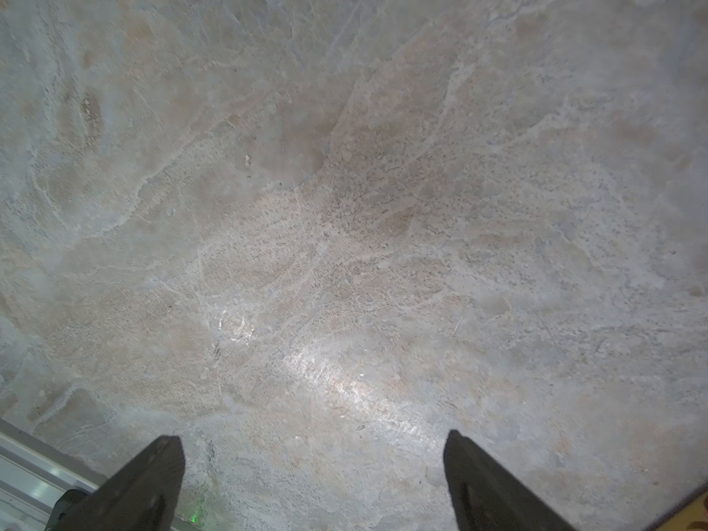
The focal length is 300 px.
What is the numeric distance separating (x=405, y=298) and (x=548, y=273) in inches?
3.21

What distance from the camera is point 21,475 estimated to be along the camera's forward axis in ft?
0.62

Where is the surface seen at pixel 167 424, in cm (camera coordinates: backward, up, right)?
(-19.0, -10.4, -13.1)

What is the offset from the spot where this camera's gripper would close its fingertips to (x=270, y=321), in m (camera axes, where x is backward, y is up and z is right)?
(-0.088, 0.020, -0.042)

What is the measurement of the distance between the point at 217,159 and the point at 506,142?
0.517 ft

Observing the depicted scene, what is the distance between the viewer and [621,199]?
17.9 cm

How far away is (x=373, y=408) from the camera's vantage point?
0.642 ft

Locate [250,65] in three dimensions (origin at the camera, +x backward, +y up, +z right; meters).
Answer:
(-0.155, 0.100, -0.056)

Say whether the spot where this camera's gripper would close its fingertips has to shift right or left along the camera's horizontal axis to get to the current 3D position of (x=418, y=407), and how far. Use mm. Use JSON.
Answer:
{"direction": "right", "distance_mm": 52}

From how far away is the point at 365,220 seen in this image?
0.17m

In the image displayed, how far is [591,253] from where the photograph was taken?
0.18m

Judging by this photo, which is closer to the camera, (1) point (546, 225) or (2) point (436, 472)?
(1) point (546, 225)

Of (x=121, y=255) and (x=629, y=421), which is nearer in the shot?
(x=121, y=255)

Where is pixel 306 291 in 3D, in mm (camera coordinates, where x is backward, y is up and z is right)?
(-179, -15, -31)

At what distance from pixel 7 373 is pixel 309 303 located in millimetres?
220

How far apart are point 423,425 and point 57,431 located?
0.26 meters

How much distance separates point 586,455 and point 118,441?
318 mm

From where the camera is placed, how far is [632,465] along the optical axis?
0.21 meters

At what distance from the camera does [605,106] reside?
170 mm

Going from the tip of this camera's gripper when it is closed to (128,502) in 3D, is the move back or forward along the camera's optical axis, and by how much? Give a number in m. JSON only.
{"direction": "back", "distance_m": 0.033}

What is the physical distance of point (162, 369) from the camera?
7.18 inches

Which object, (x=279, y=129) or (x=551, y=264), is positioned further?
(x=551, y=264)

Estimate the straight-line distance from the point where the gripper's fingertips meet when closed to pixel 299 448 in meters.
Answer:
0.13

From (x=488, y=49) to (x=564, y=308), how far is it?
139 mm

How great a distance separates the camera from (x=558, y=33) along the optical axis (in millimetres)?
163
